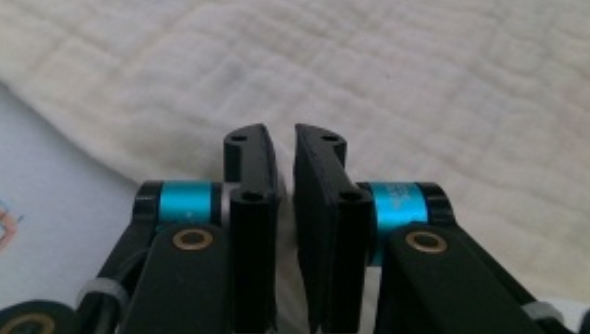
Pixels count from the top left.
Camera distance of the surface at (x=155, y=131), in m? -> roughly 0.112 m
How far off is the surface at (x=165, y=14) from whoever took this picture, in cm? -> roughly 14.2 cm
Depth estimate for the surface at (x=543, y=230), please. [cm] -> roughly 11.2 cm
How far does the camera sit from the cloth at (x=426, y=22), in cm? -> roughly 15.5 cm
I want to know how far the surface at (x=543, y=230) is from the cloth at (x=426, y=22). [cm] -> roughly 7.5 cm
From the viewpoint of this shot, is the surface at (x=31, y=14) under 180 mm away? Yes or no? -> yes
